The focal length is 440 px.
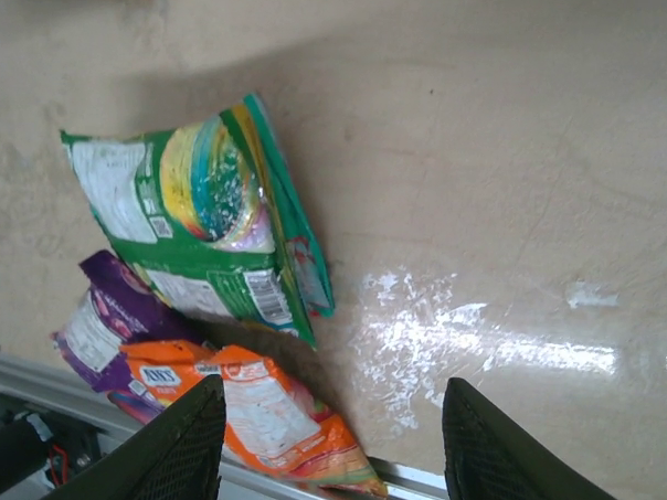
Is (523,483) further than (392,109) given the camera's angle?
No

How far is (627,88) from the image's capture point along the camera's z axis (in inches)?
7.00

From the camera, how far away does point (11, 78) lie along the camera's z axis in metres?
0.376

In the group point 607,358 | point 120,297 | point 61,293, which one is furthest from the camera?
point 61,293

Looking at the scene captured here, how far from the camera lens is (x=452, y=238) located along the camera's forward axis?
0.227 metres

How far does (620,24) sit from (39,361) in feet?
1.875

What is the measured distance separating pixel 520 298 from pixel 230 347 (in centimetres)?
15.3

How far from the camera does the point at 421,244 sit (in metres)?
0.235

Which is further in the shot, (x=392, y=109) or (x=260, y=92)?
(x=260, y=92)

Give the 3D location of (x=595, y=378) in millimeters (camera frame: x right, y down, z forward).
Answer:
(127, 62, 209)

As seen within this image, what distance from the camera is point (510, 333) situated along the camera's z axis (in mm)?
223

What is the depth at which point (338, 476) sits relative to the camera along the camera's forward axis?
283 millimetres

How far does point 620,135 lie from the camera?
0.183 metres

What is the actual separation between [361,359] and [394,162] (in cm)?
12.2

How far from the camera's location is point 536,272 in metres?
0.211

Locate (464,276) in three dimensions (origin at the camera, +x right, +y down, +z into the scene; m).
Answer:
(0.069, 0.014, 0.228)

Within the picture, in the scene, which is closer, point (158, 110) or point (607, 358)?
point (607, 358)

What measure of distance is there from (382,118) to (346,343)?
137 millimetres

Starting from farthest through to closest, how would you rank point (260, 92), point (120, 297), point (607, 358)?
point (120, 297), point (260, 92), point (607, 358)

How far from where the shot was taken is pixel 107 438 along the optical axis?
17.48 inches

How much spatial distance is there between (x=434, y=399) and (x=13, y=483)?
18.45 inches

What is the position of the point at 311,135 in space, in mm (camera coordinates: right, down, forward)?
(-12, -66, 251)

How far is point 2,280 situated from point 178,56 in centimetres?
35.6
